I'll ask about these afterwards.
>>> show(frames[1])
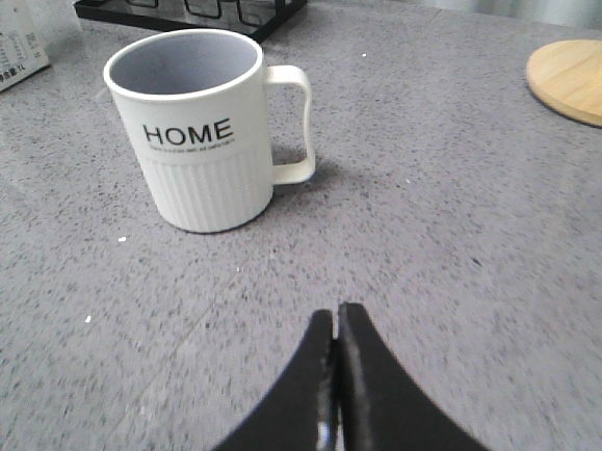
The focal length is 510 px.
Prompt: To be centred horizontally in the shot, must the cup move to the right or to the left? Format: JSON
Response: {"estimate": "right"}

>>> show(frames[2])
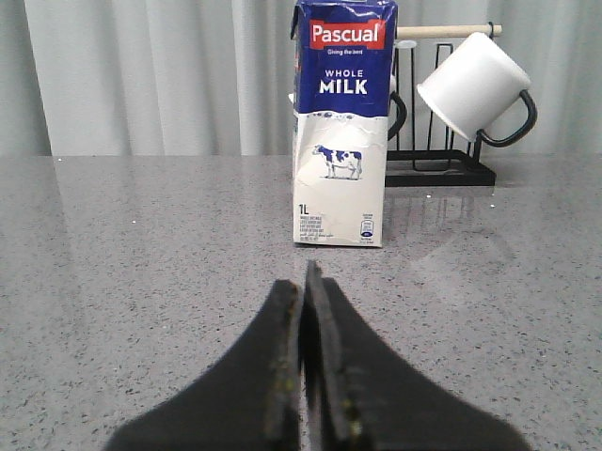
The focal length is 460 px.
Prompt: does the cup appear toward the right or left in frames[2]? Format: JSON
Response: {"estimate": "right"}

